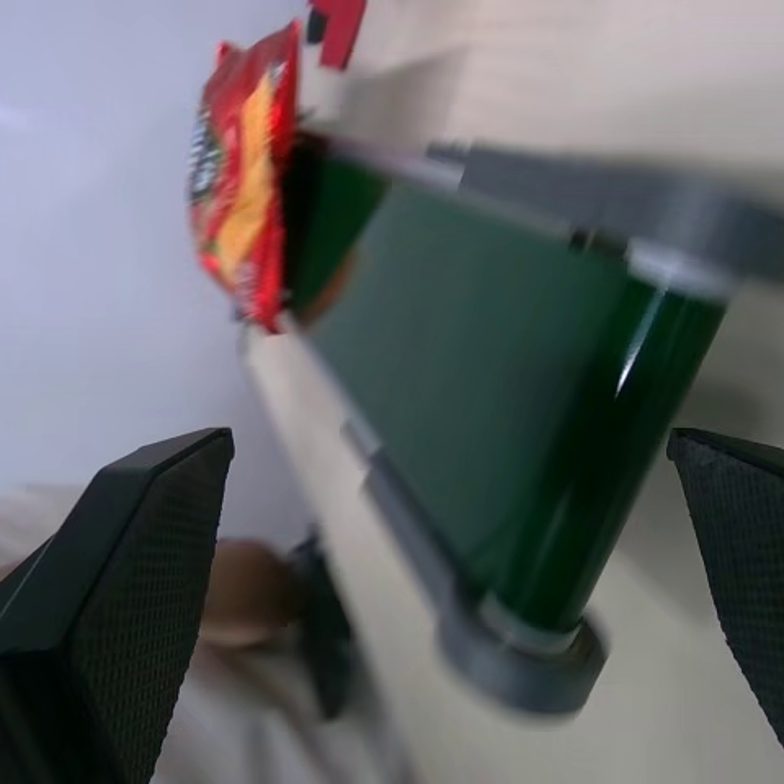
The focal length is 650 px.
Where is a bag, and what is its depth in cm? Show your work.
Location: (242, 162)
Opposite edges: (232, 300), (251, 46)
Span in the image = sqrt((251 - 232)^2 + (300 - 46)^2) = 255 px
Physical span: about 13.8 cm
Distance = focal length * physical span / span in the image = 650 * 13.8 / 255 = 35.2 cm
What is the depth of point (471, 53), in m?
0.33
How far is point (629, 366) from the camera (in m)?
0.11
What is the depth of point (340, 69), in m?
0.53
